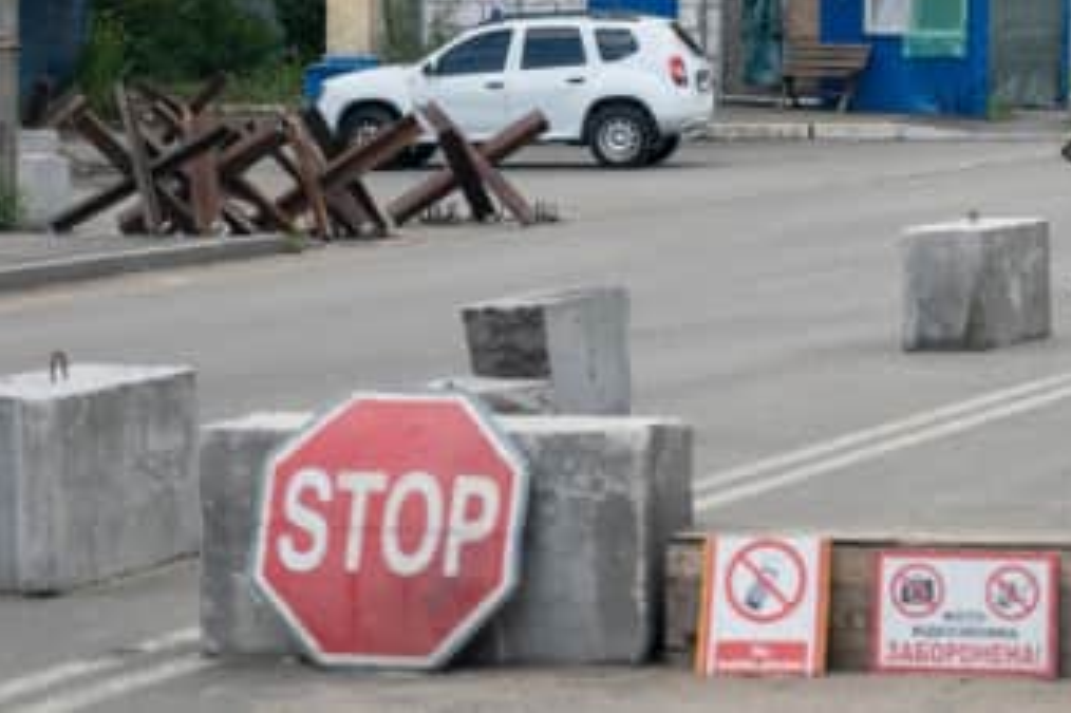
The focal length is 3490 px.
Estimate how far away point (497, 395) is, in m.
10.34
